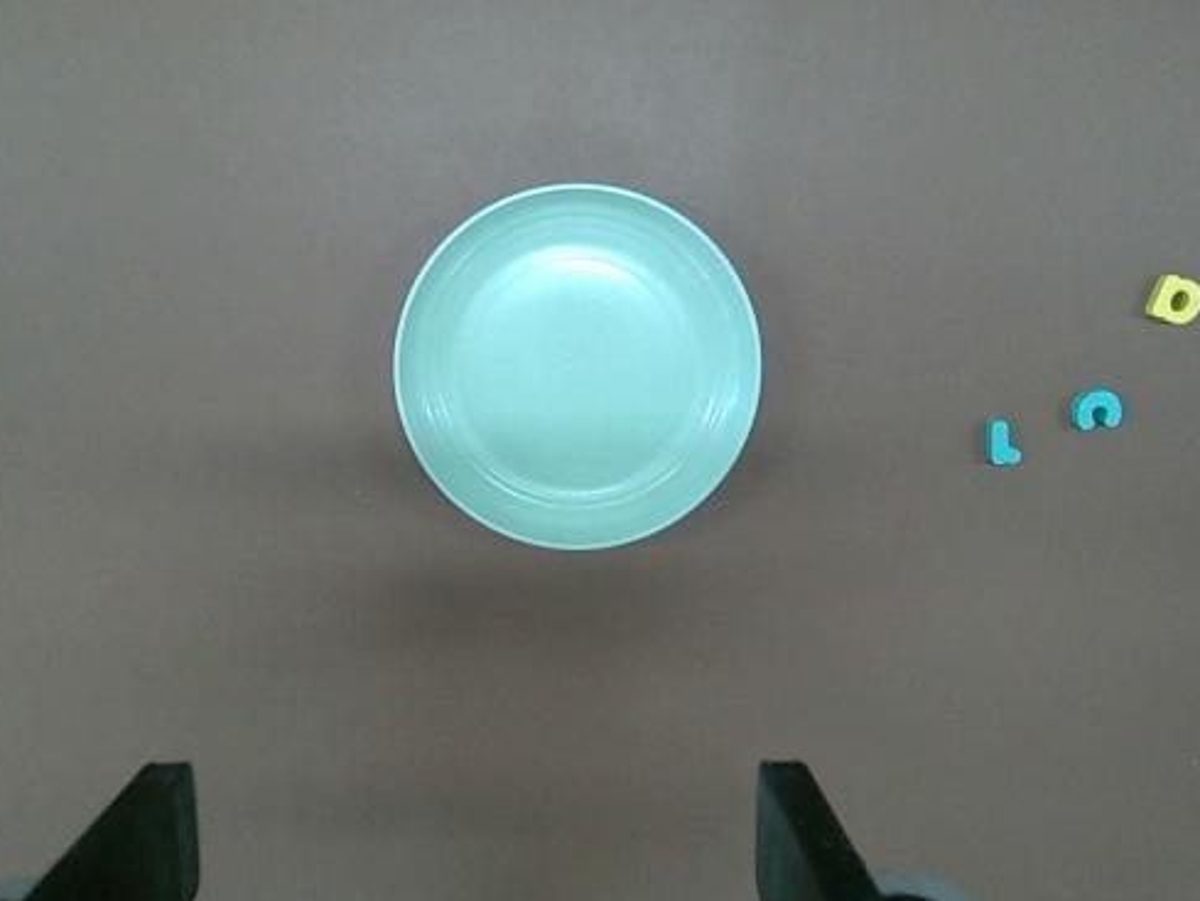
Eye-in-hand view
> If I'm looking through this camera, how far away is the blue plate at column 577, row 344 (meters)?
0.529 m.
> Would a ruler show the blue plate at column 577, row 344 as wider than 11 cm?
Yes.
